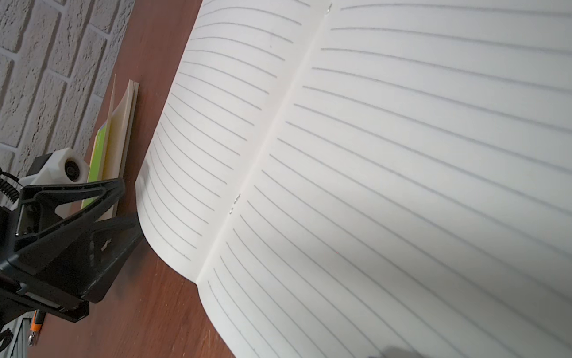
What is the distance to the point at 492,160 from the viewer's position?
9.3 centimetres

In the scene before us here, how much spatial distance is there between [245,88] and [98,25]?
0.599 metres

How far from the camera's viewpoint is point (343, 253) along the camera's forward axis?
4.40 inches

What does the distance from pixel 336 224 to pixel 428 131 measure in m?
0.040

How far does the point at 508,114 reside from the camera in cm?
9.4

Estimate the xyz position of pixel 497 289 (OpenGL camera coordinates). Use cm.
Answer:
(5.2, -2.6, -8.4)

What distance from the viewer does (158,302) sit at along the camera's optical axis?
192 millimetres

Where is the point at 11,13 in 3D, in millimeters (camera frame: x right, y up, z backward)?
(-487, 278, -472)

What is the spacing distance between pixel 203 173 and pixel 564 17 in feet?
0.484

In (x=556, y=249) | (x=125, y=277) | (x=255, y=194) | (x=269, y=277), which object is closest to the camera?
(x=556, y=249)

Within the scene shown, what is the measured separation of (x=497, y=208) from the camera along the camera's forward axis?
0.089 metres

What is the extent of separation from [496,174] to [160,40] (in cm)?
37.2

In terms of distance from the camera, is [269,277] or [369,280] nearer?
[369,280]

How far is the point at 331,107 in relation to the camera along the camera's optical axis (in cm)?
13.4

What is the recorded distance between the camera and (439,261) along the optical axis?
9.3cm

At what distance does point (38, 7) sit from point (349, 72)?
0.658 m

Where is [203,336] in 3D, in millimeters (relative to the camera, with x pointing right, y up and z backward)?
(-45, -81, -152)

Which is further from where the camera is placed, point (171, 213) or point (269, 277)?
point (171, 213)

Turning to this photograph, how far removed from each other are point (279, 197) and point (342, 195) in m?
0.033

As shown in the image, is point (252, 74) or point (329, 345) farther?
point (252, 74)

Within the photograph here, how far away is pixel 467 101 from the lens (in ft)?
0.331

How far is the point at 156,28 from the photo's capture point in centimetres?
38.1

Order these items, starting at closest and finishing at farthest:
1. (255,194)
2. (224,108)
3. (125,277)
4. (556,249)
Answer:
(556,249) → (255,194) → (224,108) → (125,277)
